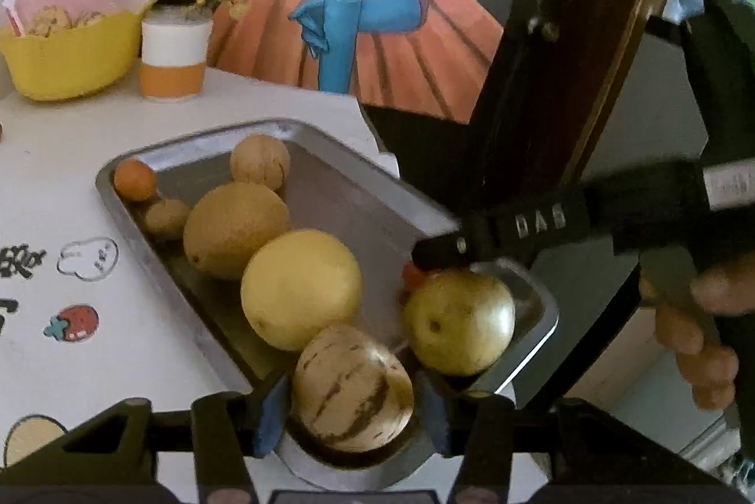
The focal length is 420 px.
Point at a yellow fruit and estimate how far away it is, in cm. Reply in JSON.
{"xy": [301, 289], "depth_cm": 17.8}
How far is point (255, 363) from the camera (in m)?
0.193
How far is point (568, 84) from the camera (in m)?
0.741
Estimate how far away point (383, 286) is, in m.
0.255
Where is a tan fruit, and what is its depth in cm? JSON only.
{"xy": [236, 229], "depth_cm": 20.1}
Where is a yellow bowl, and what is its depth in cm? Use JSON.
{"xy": [65, 55], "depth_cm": 31.9}
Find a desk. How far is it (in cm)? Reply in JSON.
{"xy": [36, 346], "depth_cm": 16.5}
